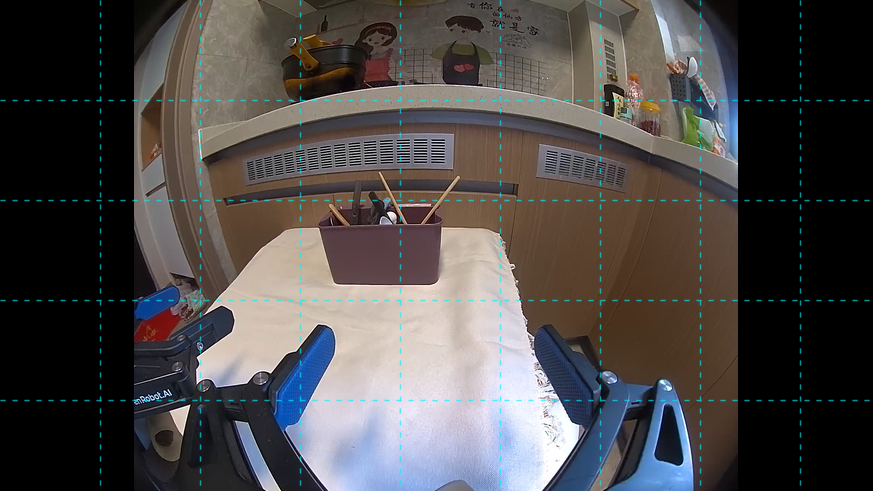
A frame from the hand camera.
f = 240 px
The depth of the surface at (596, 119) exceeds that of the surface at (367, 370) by 16.5 cm.
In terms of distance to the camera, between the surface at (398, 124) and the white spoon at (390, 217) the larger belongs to the surface at (398, 124).
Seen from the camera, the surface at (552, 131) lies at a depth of 44.8 cm.
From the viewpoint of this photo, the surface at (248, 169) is 49.7 cm away.
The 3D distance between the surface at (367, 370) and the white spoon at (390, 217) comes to 23.4 cm.
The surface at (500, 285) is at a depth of 36.2 cm.
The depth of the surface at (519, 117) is 43.9 cm.
